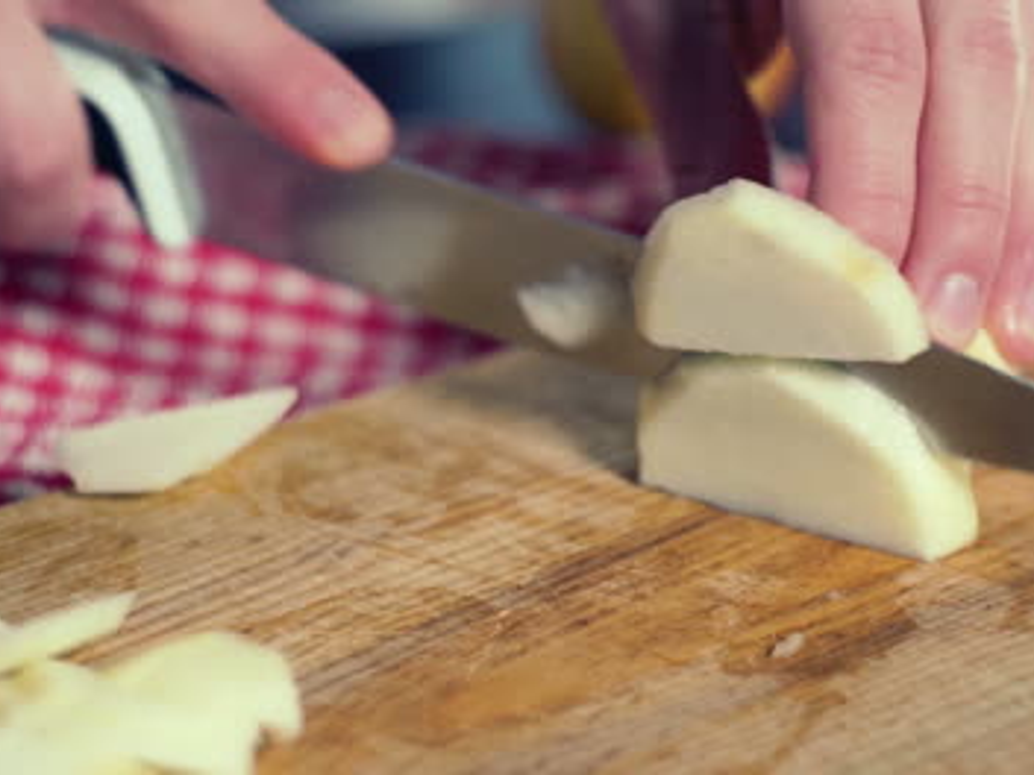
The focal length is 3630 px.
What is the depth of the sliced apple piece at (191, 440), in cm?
54.9
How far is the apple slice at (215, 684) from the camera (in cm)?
48.7
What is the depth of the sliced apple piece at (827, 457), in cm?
52.9
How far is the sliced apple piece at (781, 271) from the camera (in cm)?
51.5
